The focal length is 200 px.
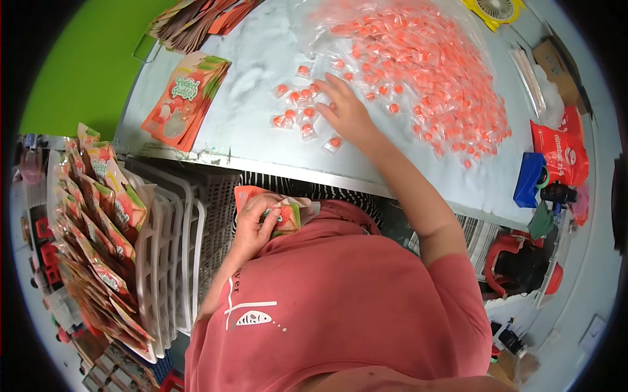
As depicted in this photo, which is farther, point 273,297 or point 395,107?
point 395,107

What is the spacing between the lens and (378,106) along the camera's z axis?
0.40 metres

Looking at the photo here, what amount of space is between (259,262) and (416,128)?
0.43 meters

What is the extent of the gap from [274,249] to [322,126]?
26.5cm

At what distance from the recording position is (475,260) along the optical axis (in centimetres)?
64.1

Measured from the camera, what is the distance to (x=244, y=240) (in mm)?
338

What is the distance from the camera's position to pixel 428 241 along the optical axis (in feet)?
1.09

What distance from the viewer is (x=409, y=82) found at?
377 millimetres

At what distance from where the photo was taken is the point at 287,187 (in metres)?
0.56

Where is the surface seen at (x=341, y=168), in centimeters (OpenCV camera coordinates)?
(4.5, -7.5, 41.9)

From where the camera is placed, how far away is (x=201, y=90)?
361mm

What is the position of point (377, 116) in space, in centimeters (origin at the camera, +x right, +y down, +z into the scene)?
(13.1, -20.0, 41.0)

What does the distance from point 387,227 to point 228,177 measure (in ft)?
2.95

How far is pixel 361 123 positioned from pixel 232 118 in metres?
0.28

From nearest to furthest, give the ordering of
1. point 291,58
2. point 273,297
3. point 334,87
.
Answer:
point 273,297 < point 334,87 < point 291,58

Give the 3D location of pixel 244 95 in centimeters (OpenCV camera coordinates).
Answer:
(-17.2, -24.9, 38.5)

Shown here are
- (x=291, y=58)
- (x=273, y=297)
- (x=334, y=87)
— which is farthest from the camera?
(x=291, y=58)

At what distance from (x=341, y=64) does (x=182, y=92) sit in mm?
399

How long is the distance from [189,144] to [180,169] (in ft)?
0.81

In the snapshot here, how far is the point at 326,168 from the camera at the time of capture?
16.50 inches

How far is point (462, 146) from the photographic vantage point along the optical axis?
407mm

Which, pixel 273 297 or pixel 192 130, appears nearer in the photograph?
pixel 273 297

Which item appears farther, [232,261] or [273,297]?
[232,261]
